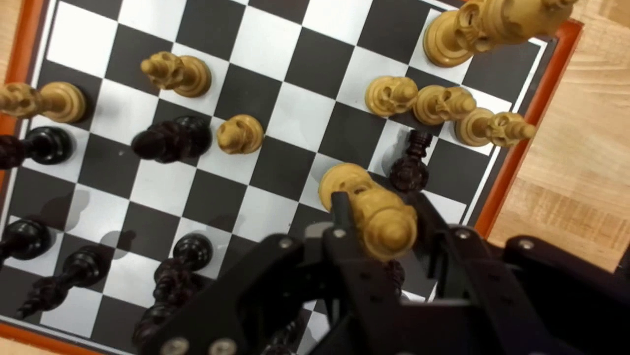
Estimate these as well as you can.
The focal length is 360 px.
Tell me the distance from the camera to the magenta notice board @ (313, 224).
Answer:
magenta notice board not visible
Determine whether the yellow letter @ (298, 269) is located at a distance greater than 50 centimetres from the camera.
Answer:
yellow letter not visible
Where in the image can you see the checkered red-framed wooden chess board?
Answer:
(502, 187)
